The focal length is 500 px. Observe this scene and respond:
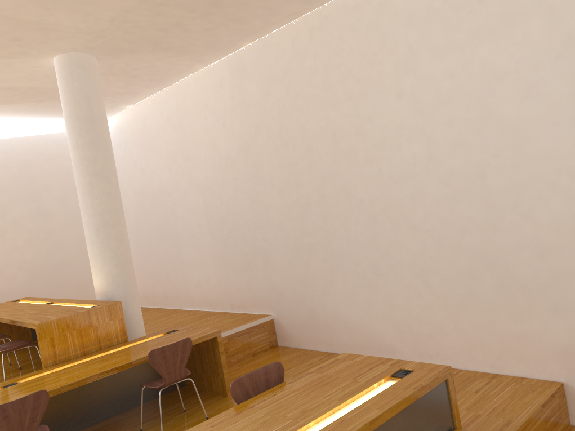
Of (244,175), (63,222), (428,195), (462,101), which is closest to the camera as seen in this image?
(462,101)

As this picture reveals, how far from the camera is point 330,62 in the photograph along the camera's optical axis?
4.77m

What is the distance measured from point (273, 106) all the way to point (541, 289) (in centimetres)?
319

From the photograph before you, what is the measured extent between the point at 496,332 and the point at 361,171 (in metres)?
1.80

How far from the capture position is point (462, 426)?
321 centimetres

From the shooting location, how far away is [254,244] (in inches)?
236

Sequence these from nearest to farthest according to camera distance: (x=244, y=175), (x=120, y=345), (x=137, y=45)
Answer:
(x=120, y=345) → (x=137, y=45) → (x=244, y=175)

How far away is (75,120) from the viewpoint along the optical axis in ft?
16.8

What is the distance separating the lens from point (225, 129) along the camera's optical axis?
6.11 meters

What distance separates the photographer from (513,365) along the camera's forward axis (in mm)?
3863

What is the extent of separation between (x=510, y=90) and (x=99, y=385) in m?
4.17

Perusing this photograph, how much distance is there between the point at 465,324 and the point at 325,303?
1562 mm

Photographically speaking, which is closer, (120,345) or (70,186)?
(120,345)

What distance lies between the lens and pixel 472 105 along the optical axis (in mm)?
3821

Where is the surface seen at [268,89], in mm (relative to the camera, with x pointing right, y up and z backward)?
(-202, 1370, -5448)

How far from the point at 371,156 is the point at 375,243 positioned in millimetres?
808

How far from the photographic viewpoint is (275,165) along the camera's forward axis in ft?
18.2

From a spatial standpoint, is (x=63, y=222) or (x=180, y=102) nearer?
(x=180, y=102)

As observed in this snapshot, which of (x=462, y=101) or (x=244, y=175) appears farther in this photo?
(x=244, y=175)

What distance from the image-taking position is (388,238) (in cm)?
455

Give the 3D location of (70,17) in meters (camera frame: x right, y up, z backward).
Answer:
(-1.91, 1.74, -4.39)

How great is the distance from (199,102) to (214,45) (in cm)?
106

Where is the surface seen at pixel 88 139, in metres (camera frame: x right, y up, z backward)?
(-2.05, 0.78, -5.14)
